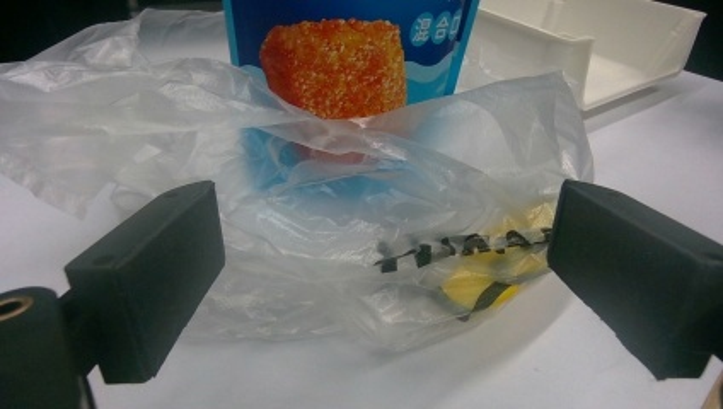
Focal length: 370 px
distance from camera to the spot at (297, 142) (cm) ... 14.7
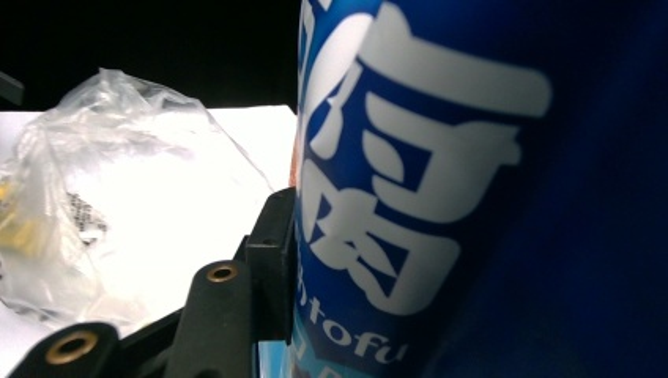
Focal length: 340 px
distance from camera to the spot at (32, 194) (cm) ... 29.9
